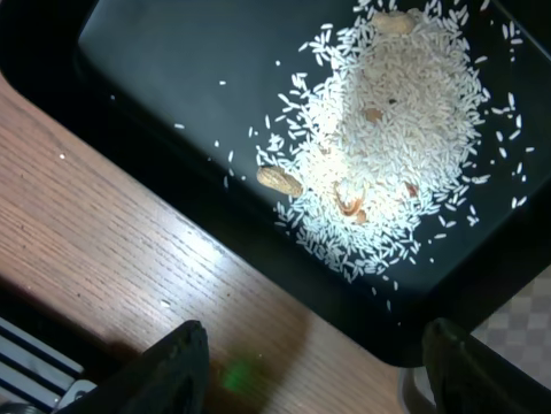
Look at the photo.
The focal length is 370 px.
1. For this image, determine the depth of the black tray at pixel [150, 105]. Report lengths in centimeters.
21.6 cm
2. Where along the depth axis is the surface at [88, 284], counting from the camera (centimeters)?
26.2 cm
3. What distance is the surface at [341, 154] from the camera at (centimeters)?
20.4 cm
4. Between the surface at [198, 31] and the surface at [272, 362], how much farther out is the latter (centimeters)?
6.4 cm
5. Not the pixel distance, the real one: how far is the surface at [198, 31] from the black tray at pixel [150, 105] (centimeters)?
4.8 cm
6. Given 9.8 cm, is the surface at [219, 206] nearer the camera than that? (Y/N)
N
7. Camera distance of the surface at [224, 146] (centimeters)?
21.7 cm
